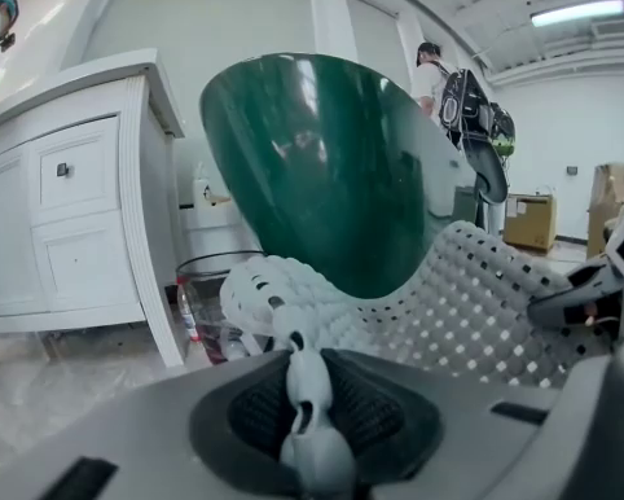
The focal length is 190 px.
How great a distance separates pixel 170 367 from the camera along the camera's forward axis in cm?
41.6

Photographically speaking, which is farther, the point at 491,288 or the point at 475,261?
the point at 475,261

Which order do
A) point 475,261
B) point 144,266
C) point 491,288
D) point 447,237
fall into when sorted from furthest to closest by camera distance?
1. point 144,266
2. point 447,237
3. point 475,261
4. point 491,288

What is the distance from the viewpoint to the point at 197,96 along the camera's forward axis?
821 mm

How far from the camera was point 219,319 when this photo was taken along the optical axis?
42.4cm

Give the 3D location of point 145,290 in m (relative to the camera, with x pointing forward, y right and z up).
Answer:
(0.373, -0.387, -0.093)

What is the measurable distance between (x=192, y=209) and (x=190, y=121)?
0.515 meters

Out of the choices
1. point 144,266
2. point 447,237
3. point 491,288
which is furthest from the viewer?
point 144,266

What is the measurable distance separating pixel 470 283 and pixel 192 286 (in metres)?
0.517

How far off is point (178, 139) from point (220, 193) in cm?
41.2

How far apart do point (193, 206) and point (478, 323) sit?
1.070 metres

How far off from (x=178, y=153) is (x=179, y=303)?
2.643 feet

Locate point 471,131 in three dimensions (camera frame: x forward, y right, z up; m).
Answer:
(0.881, 0.957, 0.719)

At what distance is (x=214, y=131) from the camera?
1.285 ft

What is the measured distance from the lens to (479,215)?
1032 millimetres

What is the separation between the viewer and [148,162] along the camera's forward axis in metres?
0.418

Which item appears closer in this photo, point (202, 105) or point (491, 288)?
point (491, 288)

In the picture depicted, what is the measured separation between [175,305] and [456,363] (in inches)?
38.93

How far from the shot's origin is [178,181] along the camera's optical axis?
0.861 metres

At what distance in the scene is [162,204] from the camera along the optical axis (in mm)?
590

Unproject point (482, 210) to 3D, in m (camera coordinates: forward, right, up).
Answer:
(1.033, 1.109, 0.263)

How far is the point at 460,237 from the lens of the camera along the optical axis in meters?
0.287
